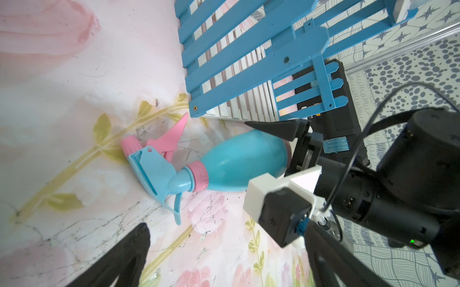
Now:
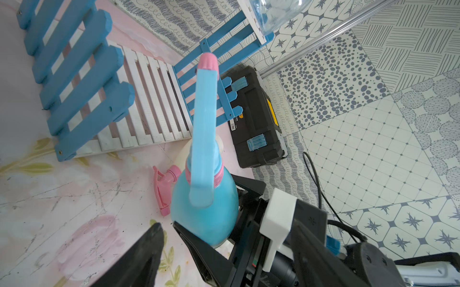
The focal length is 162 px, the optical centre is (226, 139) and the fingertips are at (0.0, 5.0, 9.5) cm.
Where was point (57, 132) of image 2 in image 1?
[193, 89]
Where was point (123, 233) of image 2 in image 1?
[227, 201]
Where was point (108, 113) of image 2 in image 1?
[280, 65]
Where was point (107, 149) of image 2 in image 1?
[224, 115]
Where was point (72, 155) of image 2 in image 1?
[204, 113]
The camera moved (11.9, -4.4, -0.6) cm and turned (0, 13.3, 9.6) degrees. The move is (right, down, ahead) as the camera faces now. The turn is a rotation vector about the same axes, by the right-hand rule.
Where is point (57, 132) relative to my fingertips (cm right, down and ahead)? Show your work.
Same point in image 1: (193, 89)
Lens distortion: small
With the camera's turn undone = (193, 89) rotated by (0, -13.3, -9.6) degrees = (142, 95)
Parallax in x = 142 - 57 = 85 px
Pixels from centre = 142 - 226 = -84 px
Depth = (focal length * move right - pixels from centre * move ahead) / parallax = (162 * 11.9 - (-84) * (-0.6)) / 85 = (1927.8 - 50.4) / 85 = 1877.4 / 85 = 22.1 cm
Right of the camera ≈ -23.2 cm
Down from the camera ≈ -0.9 cm
Offset = (right, down, depth) - fingertips = (-23.2, -0.9, 22.1) - (0.0, 5.0, 9.5) = (-23.2, -5.9, 12.6) cm
Between the fingers? no
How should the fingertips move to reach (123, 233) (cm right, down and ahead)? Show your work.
Same point in image 1: (227, 201)
Lens distortion: small
With the camera's turn undone = (227, 201) rotated by (0, -13.3, -9.6) degrees = (200, 204)
Parallax in x = 200 - 123 = 77 px
Pixels from centre = 200 - 226 = -26 px
Depth = (focal length * move right - pixels from centre * move ahead) / parallax = (162 * 11.9 - (-26) * (-0.6)) / 77 = (1927.8 - 15.6) / 77 = 1912.2 / 77 = 24.8 cm
Right of the camera ≈ -15.9 cm
Down from the camera ≈ 13.5 cm
Offset = (right, down, depth) - fingertips = (-15.9, 13.5, 24.8) - (0.0, 5.0, 9.5) = (-15.9, 8.5, 15.3) cm
Between the fingers? no
